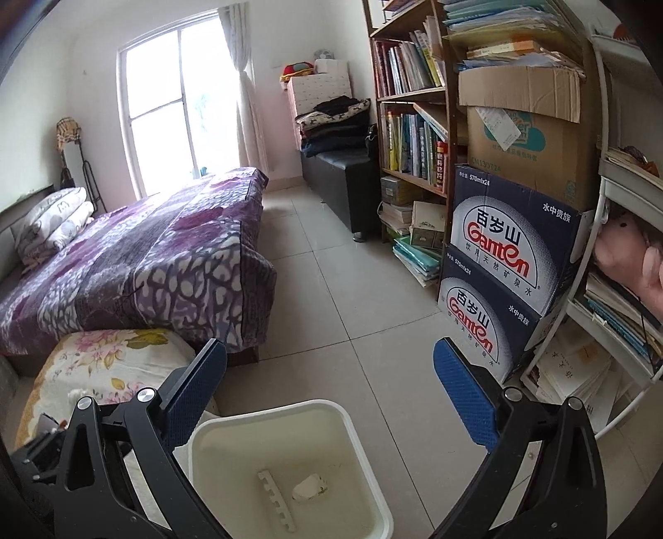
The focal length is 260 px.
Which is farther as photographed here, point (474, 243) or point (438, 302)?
point (438, 302)

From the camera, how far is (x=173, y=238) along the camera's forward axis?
634 mm

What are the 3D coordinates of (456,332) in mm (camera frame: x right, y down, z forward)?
(390, 190, 717)

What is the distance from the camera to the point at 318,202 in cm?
189.8

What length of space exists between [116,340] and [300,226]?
4.055 ft

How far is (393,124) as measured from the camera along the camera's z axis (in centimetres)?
86.5

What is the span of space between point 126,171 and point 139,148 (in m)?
0.273

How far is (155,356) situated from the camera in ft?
1.332

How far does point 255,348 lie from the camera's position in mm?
696

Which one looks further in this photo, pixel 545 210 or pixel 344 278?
pixel 344 278

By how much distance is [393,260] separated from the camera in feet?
3.624

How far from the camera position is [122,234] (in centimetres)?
81.1

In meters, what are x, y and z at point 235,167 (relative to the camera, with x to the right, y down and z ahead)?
(-0.968, -1.039, 2.294)

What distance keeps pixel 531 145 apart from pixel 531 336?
0.400 metres

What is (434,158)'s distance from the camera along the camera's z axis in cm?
70.1

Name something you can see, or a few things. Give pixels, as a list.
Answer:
- strip (277, 500)

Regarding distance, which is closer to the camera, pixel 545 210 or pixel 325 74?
pixel 545 210

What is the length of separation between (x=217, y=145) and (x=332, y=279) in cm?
203.7
